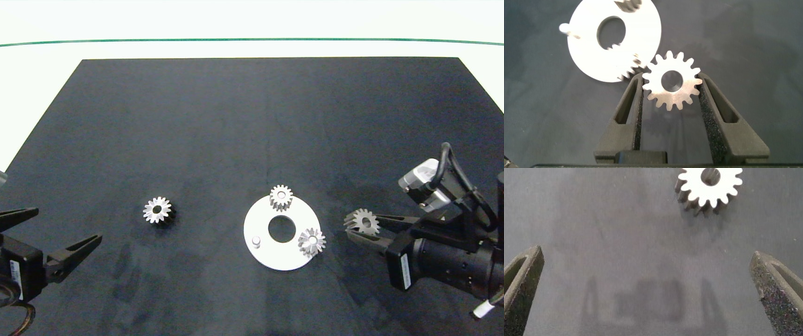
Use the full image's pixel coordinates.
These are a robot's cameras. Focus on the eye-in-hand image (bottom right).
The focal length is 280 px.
**What's the z-distance of the smaller gear at (710, 177) from the camera?**
24.6 cm.

**Give me the depth of pixel (580, 196).**
The depth is 25.8 cm.

**Measure how far the smaller gear at (710, 177) and pixel (722, 212) are from each other.**
approx 3.5 cm

**What is the distance between pixel (698, 196) and pixel (580, 196), measured point to point?**
Somewhere around 10.9 cm.

